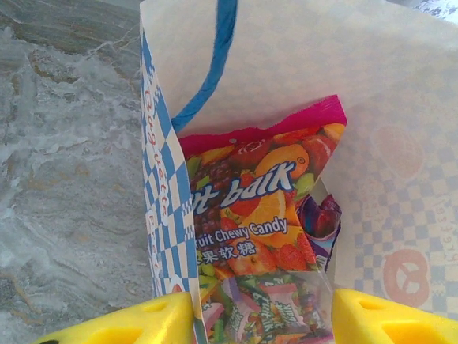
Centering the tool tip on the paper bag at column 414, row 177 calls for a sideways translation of 14cm right.
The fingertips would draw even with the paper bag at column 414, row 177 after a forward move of 18cm.
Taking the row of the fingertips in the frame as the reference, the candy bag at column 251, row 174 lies above it.
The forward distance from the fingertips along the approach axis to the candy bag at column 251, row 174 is 17cm.
